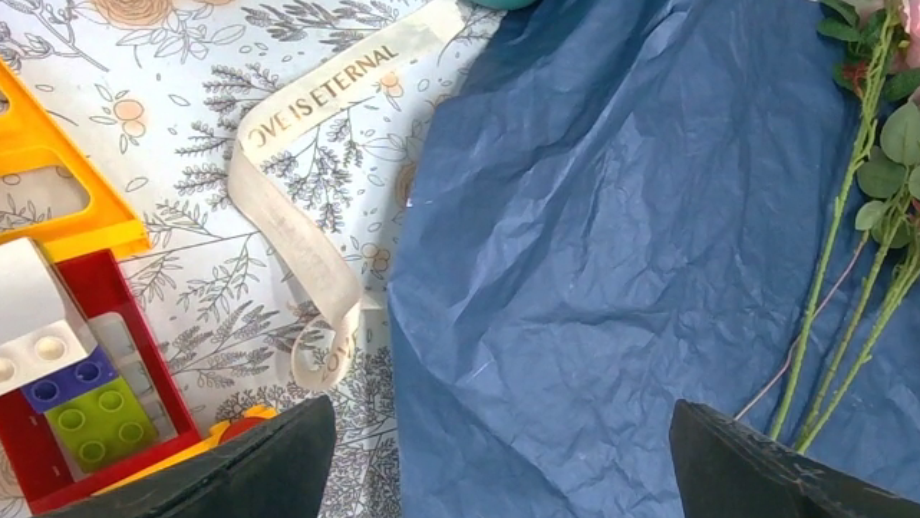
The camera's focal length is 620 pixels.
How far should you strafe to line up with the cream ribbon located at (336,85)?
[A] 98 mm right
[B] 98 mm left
[B]
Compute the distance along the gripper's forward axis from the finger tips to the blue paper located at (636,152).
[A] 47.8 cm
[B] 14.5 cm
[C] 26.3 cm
[C]
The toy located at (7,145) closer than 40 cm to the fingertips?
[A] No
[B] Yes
[B]
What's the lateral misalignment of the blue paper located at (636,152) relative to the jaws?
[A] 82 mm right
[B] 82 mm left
[A]
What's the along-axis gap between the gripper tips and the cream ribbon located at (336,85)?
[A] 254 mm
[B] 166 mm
[A]
